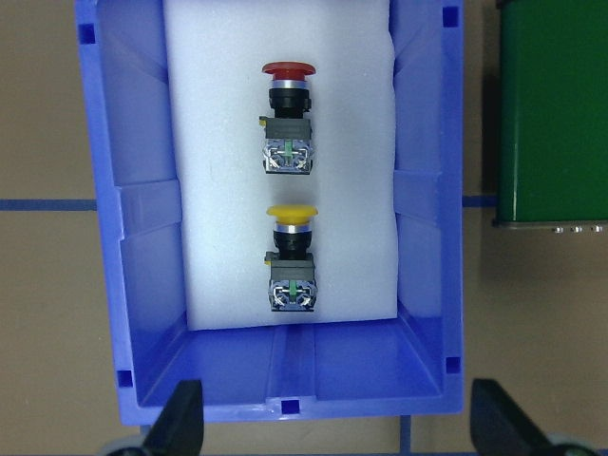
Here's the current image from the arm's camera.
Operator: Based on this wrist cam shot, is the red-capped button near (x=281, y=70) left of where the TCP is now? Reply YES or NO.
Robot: YES
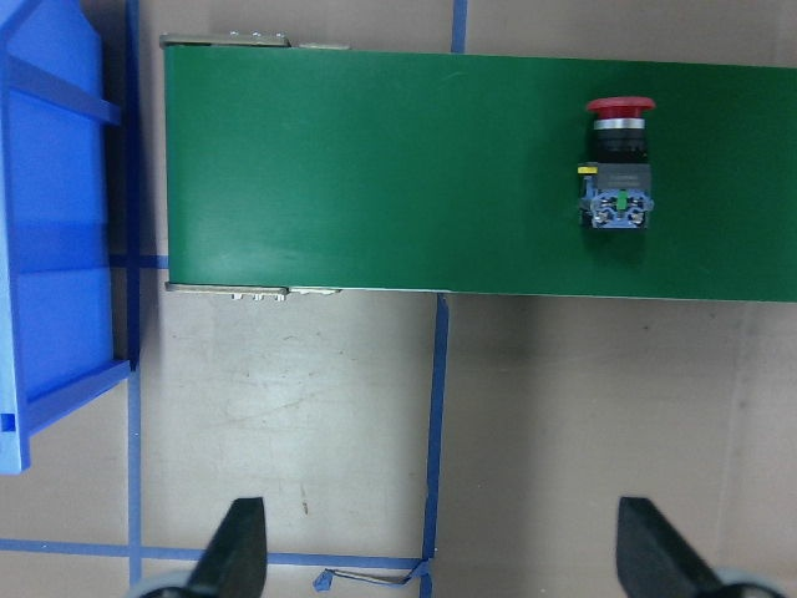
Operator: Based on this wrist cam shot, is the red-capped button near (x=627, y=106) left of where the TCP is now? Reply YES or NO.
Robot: NO
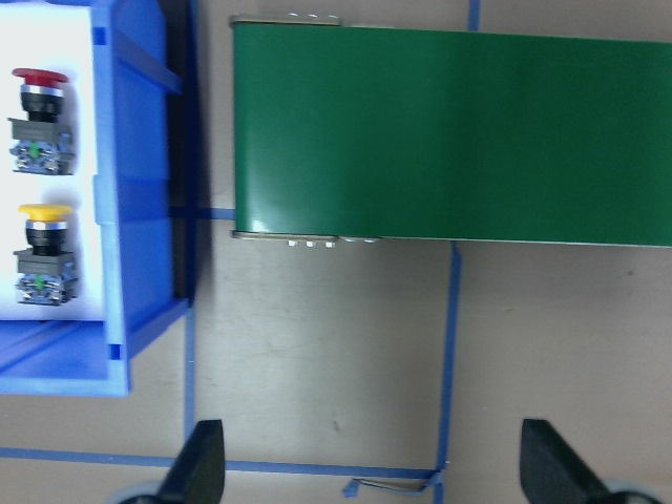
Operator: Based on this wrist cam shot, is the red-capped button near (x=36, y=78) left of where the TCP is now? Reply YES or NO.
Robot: YES
